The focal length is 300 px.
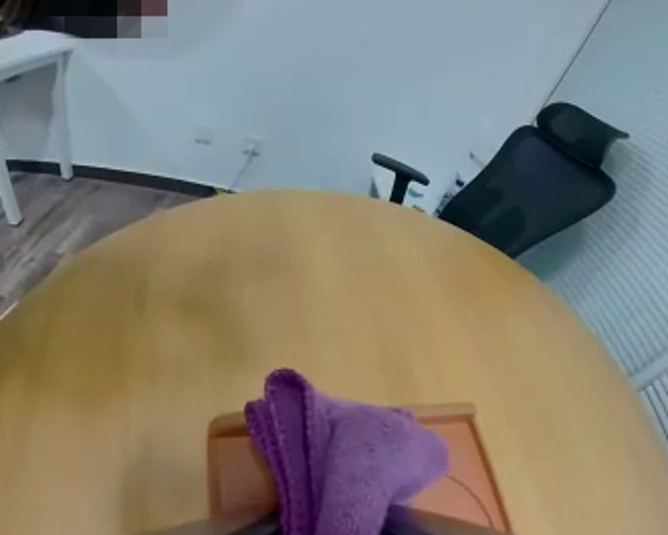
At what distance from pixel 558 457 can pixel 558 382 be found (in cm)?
13.2

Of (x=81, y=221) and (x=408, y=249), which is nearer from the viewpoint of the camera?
(x=408, y=249)

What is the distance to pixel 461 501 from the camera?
4.50 inches

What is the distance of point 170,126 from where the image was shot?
1.544m

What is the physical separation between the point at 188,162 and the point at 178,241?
162.3cm

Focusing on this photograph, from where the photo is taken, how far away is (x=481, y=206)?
1126 mm

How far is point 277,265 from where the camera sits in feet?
1.039

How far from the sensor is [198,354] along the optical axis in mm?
208

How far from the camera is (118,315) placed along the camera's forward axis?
208 millimetres

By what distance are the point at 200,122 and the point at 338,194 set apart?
1.406 meters

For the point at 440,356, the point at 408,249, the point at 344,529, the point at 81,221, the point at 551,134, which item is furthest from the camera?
the point at 81,221

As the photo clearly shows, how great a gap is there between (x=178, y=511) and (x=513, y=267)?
25.94 inches

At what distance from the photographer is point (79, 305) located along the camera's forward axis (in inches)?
7.96

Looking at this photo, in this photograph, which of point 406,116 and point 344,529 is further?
point 406,116

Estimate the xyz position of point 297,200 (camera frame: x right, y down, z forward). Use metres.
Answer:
(-0.051, -0.095, 0.443)

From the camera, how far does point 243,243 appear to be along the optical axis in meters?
0.327

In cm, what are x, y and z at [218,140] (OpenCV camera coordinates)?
(-59.8, -69.3, 160.5)

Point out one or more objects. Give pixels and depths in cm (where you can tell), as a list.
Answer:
- box [473, 469]: 13.0 cm
- cloth [327, 475]
